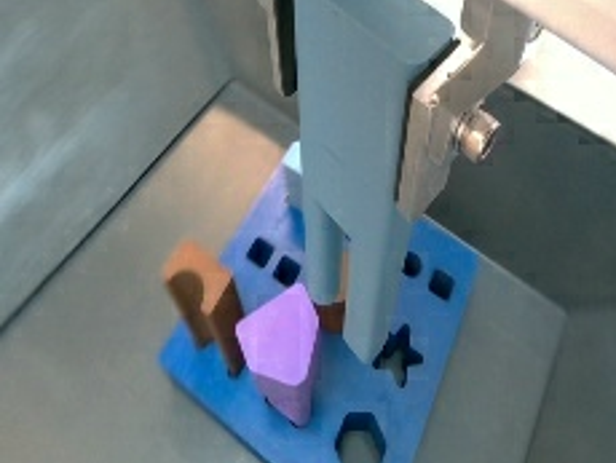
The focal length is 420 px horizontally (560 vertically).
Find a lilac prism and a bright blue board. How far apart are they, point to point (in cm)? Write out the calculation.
Lilac prism: pixel (279, 341), depth ≈ 28.0 cm
Bright blue board: pixel (309, 458), depth ≈ 34.2 cm
Gap in the image plane ≈ 8.9 cm
Depth gap = 34.2 - 28.0 = 6.2 cm
Distance = sqrt(gap in the image plane^2 + depth gap^2) = sqrt(8.9^2 + 6.2^2) = 10.8 cm
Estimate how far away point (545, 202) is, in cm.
42.0
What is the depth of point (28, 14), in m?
0.462
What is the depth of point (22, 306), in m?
0.450
